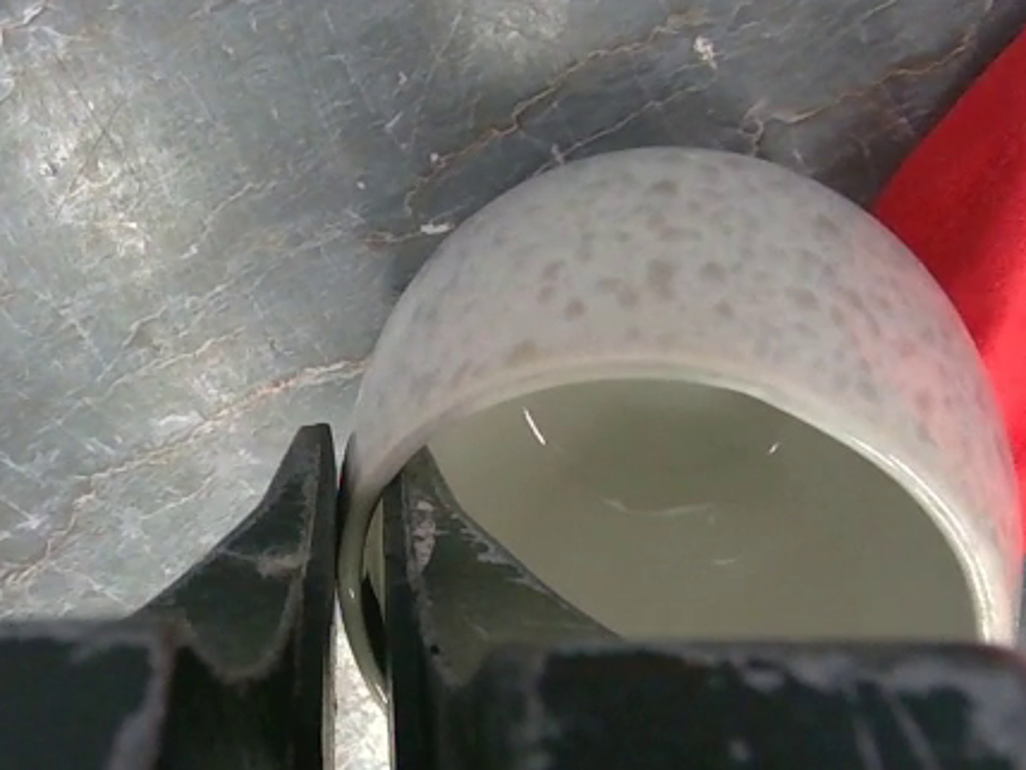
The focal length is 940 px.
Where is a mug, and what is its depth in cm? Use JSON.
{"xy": [680, 376], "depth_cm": 10.2}
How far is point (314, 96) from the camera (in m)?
0.172
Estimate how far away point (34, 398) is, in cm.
19.6
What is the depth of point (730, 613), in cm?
15.8
